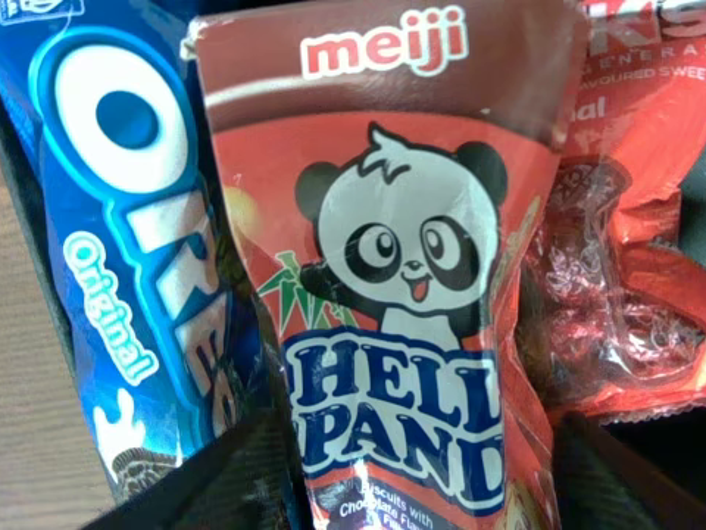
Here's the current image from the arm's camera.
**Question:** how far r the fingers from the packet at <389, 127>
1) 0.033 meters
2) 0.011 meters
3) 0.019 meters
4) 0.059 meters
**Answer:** 4

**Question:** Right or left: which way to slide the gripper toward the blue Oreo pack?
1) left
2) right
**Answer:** 1

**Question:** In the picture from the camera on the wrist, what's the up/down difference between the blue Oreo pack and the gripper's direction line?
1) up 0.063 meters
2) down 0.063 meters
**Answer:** 1

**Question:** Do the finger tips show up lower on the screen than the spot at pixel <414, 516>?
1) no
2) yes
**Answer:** 1

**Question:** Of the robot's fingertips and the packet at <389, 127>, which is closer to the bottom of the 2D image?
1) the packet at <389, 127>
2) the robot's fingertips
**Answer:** 2

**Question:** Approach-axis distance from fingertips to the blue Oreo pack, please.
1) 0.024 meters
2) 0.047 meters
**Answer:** 1

